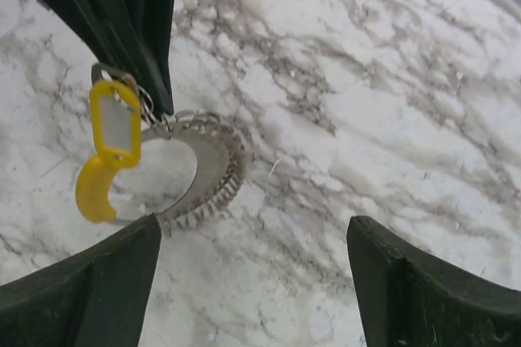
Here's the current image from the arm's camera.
**Using a camera-centered coordinate system with x right, y down, z forward, where is the yellow-tagged key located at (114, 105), in centimeters?**
(-6.7, -2.9, 17.1)

**Give me the signed offset of the curved yellow segment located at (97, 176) from the camera along each of the axes x right, y down, z forward, in centimeters.**
(-8.5, 0.1, 19.5)

